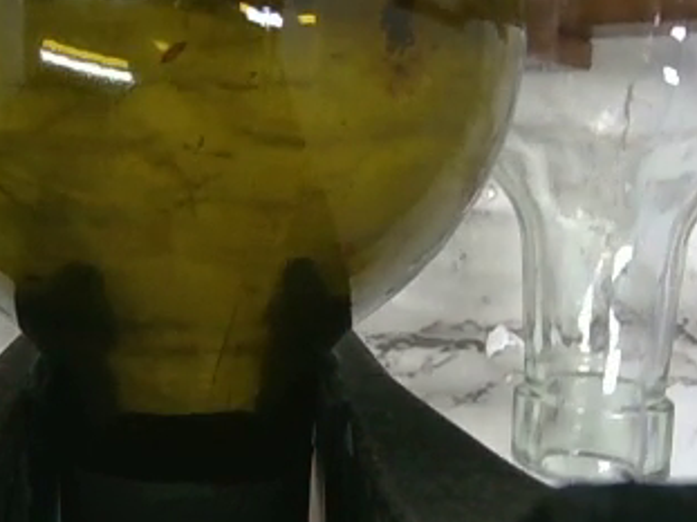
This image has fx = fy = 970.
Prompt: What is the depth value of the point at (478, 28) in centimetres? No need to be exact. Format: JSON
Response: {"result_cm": 9}

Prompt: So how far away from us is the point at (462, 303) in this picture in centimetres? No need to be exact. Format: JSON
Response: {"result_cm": 26}

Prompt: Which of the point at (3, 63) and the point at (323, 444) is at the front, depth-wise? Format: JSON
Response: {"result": "point at (3, 63)"}

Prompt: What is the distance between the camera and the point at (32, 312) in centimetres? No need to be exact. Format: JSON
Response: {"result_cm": 10}

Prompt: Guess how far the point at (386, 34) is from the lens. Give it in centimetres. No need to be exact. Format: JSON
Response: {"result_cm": 8}

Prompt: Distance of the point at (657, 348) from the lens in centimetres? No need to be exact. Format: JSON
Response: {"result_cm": 27}

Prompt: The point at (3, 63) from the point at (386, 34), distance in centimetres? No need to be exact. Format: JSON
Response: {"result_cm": 3}

